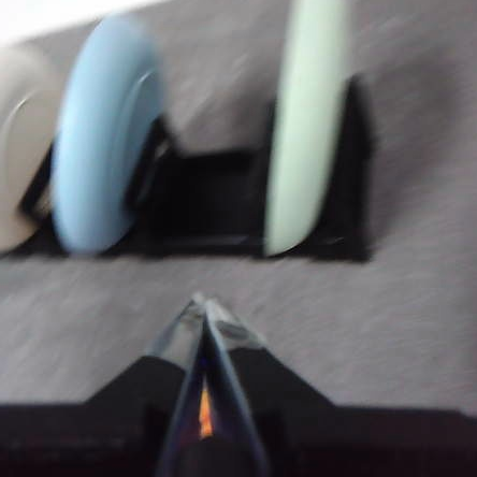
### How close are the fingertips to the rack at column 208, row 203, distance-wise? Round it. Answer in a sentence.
The gap from the gripper tips to the rack at column 208, row 203 is around 32 cm.

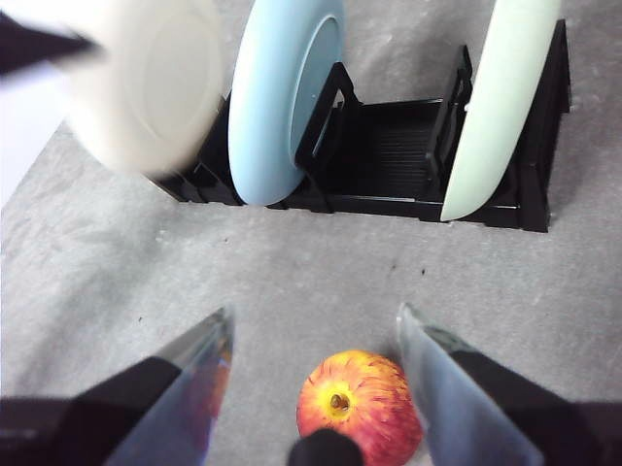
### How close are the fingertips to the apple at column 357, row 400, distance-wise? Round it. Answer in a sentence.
The gap from the gripper tips to the apple at column 357, row 400 is around 13 cm.

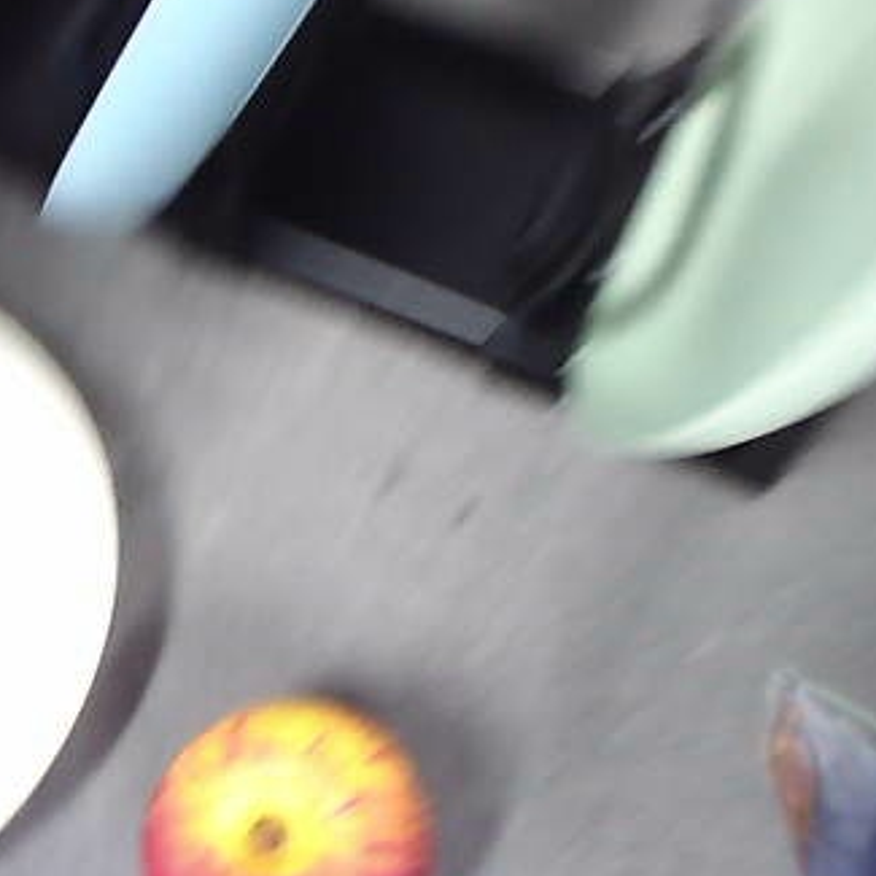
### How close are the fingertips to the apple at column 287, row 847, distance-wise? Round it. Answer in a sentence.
The gap from the gripper tips to the apple at column 287, row 847 is around 16 cm.

